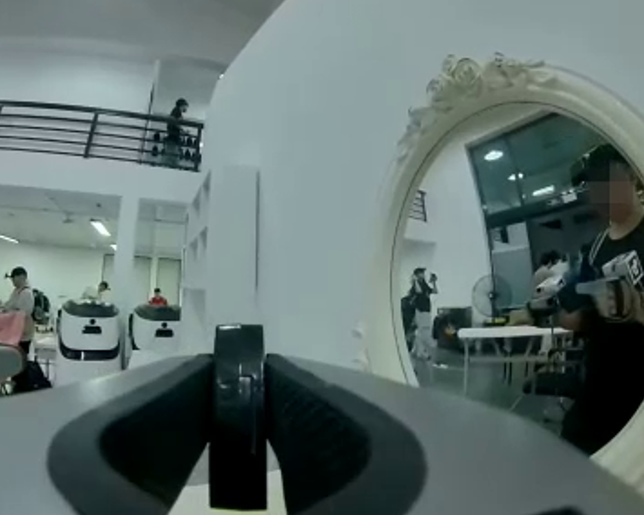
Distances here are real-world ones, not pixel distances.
**Question:** distance between the spot at x=450, y=49 and the spot at x=165, y=104? Roughly is fine. Spell it out.
**Answer:** four thousand eight hundred two millimetres

**Question:** Let me know whether the spot at x=463, y=75 is farther from the camera than 800 millimetres. Reply YES or NO.
**Answer:** NO

**Question:** Which is the closer of the two, the spot at x=165, y=104 or the spot at x=450, y=49?
**Answer:** the spot at x=450, y=49

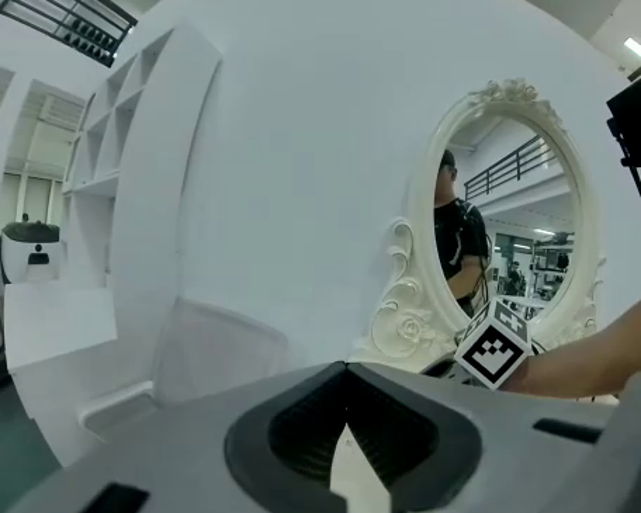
**Question:** distance between the spot at x=392, y=184 and the spot at x=159, y=293? Roughly is fine. Spell it out.
**Answer:** eight hundred thirty-three millimetres

**Question:** Let me know whether the spot at x=198, y=221 is farther from the camera than 1200 millimetres. Reply YES or NO.
**Answer:** NO

**Question:** Which is the closer of the two, the spot at x=159, y=293 or the spot at x=180, y=385?
**Answer:** the spot at x=180, y=385

